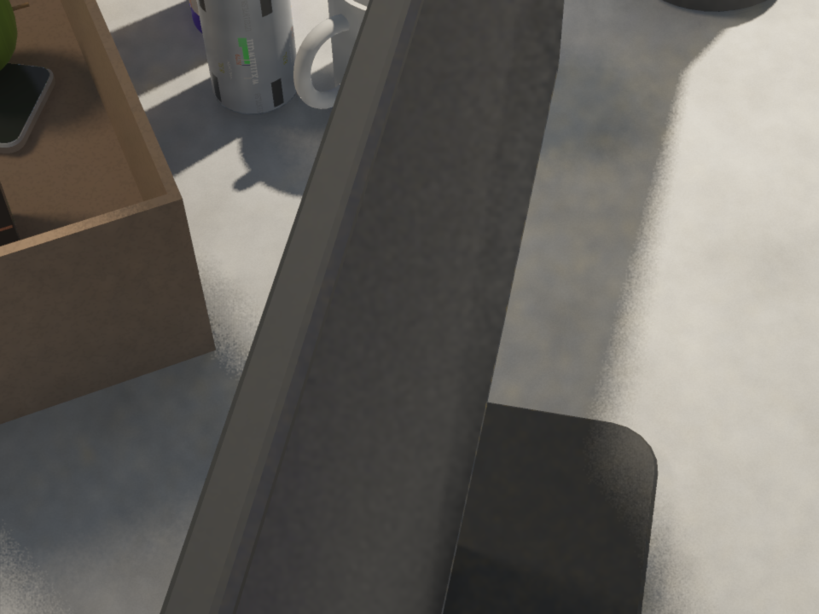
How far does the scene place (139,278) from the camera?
685 millimetres

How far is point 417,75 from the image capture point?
294mm

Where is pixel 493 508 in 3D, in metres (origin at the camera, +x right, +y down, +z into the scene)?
(0.040, 0.096, 0.678)

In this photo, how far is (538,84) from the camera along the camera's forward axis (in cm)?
62.3

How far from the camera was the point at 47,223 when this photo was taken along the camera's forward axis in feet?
2.635

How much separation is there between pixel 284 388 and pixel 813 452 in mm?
536

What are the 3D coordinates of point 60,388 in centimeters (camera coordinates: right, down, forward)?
(-17.7, 4.1, 72.3)

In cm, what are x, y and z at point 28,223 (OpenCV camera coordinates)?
(-21.6, -4.7, 80.3)

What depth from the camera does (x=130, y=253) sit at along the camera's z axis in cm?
66.9

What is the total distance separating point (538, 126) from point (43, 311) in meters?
0.250

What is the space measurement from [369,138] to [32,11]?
717 mm

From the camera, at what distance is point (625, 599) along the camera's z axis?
648 mm

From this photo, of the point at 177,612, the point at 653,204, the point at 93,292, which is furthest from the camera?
the point at 653,204

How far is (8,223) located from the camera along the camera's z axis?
2.394 feet

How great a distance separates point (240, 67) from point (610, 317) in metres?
0.259

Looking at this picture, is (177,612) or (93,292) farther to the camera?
(93,292)

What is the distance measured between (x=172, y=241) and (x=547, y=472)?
0.695 ft

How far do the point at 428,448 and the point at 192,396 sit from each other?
1.103 feet

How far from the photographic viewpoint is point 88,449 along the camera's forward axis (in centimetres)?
71.5

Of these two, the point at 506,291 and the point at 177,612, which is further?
the point at 506,291

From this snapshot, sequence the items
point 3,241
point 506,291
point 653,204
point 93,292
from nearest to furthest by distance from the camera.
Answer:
1. point 506,291
2. point 93,292
3. point 3,241
4. point 653,204

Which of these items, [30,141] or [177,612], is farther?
[30,141]

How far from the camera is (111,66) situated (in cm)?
71.8
